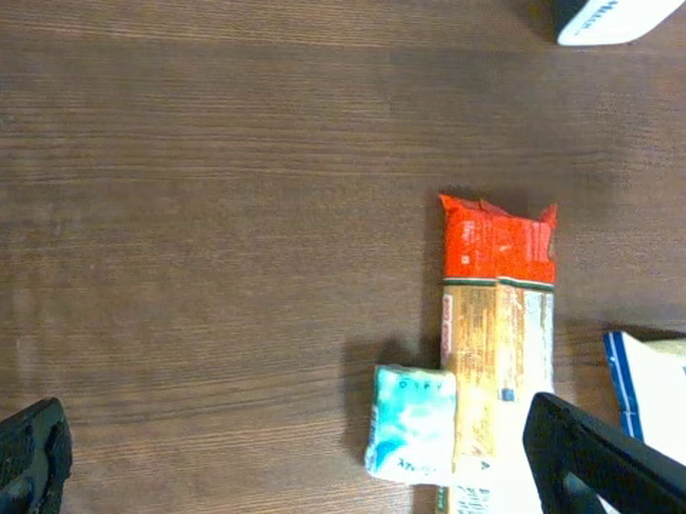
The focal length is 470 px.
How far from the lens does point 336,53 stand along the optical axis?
0.37m

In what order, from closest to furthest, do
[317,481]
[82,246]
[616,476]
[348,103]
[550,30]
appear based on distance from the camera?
[616,476] < [82,246] < [317,481] < [348,103] < [550,30]

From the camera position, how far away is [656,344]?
381 millimetres

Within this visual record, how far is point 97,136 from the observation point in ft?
1.02

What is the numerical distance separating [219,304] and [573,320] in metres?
0.28

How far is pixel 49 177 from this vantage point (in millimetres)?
299

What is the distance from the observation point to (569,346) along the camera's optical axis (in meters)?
0.39

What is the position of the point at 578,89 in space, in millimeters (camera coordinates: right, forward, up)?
(204, 423, 147)

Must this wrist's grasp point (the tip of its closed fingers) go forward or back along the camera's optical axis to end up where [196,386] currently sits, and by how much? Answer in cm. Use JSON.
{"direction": "forward", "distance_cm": 21.5}

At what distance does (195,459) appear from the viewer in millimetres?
304

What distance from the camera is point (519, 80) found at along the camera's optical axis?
0.41m

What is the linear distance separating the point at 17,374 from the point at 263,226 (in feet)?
0.62

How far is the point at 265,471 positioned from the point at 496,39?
393mm

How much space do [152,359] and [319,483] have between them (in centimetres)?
14.6

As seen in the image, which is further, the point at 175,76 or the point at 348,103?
the point at 348,103

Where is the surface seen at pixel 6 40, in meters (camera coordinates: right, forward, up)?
(-0.235, 0.301, 0.151)

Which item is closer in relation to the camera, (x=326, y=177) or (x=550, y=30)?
(x=326, y=177)

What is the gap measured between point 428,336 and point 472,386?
4.8cm

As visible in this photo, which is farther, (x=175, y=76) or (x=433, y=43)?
(x=433, y=43)

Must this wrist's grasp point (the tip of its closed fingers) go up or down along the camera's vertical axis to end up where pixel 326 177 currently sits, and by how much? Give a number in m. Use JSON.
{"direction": "up", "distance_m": 0.094}

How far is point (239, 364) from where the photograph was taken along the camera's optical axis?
319 millimetres

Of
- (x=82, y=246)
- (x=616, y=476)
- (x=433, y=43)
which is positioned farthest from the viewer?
(x=433, y=43)

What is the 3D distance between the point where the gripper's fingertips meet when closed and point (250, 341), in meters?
0.24

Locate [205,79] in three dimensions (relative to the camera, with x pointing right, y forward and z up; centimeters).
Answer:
(-10.3, 33.6, 13.2)

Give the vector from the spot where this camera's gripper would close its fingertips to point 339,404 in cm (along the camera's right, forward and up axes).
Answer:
(0.6, 24.1, -7.3)

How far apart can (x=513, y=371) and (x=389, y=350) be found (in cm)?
8.6

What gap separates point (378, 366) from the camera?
326 mm
